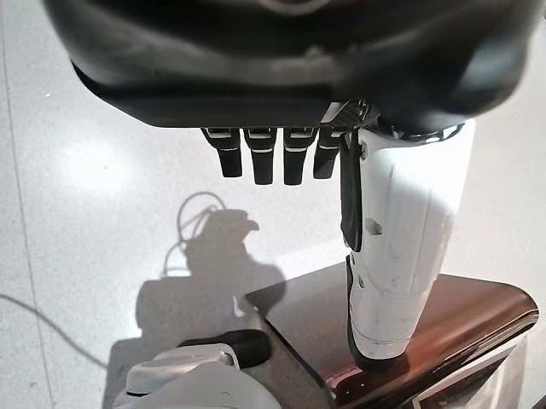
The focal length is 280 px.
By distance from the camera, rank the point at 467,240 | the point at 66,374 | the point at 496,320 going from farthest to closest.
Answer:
1. the point at 467,240
2. the point at 66,374
3. the point at 496,320

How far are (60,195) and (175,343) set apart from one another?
0.345m

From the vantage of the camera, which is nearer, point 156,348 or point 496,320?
point 496,320

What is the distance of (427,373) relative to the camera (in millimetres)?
237

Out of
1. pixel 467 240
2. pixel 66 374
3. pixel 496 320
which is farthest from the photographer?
pixel 467 240

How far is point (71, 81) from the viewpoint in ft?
1.849

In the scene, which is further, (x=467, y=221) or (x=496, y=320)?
(x=467, y=221)

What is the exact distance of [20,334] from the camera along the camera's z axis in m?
0.458

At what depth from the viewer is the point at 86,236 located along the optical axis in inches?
20.12

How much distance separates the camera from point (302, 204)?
632mm

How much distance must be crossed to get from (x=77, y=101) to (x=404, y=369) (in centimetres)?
69.6

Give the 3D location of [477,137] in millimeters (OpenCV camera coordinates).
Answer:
(574, -186, 811)

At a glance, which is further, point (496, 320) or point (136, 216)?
point (136, 216)

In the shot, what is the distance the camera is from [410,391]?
228mm

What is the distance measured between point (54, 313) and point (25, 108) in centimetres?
38.9

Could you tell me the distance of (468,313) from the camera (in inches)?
11.04

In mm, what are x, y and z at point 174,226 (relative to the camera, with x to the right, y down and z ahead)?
(-210, 50, 552)

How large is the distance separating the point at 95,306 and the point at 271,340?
0.320 m

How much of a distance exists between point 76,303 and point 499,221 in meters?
1.011

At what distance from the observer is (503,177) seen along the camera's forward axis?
0.806 meters

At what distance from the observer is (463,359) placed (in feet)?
0.830

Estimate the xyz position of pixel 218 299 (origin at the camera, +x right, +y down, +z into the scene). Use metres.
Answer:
(-0.120, 0.192, 0.544)

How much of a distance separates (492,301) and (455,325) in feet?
0.197
